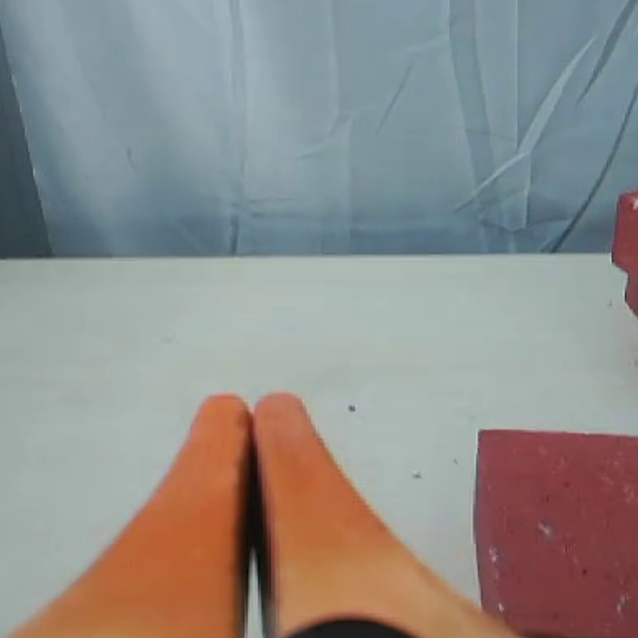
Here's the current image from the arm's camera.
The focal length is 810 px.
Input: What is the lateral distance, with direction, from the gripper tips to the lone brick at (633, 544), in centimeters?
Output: 15.0 cm to the right
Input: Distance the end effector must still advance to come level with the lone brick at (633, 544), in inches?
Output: 6.2 in
